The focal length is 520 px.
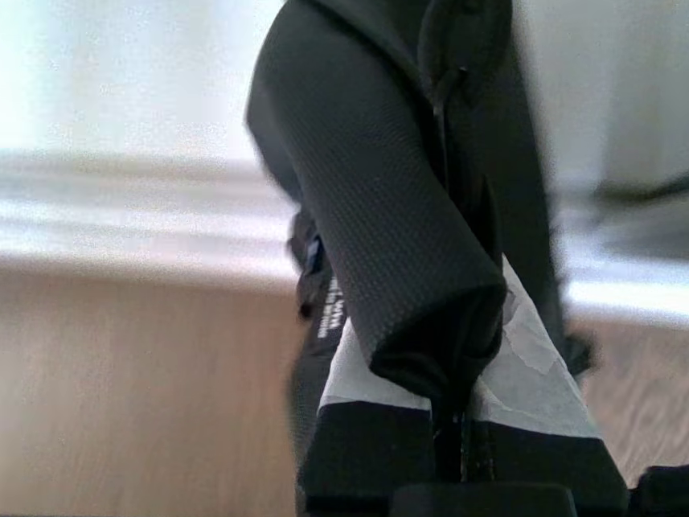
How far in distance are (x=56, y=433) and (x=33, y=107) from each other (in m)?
0.384

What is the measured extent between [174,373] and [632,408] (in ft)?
1.647

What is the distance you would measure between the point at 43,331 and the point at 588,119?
0.653 metres

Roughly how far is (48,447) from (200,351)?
0.782 ft

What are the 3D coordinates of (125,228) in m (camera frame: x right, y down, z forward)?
(-0.220, -0.030, 0.544)

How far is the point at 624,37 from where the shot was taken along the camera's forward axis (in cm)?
42.3

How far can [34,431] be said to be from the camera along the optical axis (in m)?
0.662

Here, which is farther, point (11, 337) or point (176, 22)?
point (11, 337)

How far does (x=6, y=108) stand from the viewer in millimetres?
569

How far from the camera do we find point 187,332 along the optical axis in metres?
0.611

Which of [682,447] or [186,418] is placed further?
[186,418]

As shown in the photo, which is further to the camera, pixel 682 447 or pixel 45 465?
pixel 45 465

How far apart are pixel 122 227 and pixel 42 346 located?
0.228 meters

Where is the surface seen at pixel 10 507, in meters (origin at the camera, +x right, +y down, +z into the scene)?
(-0.371, 0.279, 0.602)

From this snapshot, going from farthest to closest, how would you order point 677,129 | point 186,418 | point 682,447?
point 186,418
point 682,447
point 677,129

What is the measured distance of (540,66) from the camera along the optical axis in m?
0.440

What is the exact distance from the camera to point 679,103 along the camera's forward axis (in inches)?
16.08

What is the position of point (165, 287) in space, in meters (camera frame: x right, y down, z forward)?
(-0.205, 0.034, 0.616)

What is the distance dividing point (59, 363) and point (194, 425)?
7.47 inches

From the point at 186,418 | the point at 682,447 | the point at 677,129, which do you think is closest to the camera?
the point at 677,129

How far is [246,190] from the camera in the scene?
1.675ft

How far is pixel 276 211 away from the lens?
50.3 centimetres

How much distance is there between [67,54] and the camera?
547mm
